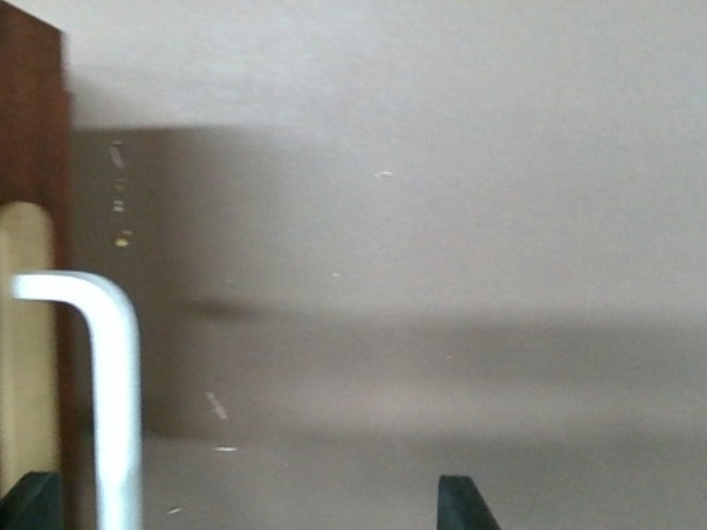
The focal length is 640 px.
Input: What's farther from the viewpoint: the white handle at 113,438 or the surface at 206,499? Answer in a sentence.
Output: Checking the white handle at 113,438 against the surface at 206,499, the farther from the camera turns out to be the surface at 206,499.
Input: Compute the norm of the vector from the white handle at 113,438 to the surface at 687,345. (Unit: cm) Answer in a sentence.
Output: distance from the white handle at 113,438 to the surface at 687,345 is roughly 26.9cm
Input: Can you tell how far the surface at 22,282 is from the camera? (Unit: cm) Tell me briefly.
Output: The surface at 22,282 is at a depth of 17.2cm.
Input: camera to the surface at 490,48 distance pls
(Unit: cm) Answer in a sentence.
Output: From the viewpoint of this photo, the surface at 490,48 is 30.9cm away.
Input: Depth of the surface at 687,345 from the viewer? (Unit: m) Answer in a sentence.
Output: The distance between the lens and the surface at 687,345 is 0.320m.
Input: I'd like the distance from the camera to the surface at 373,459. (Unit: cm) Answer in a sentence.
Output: Relative to the camera, the surface at 373,459 sits at a depth of 33.9cm.
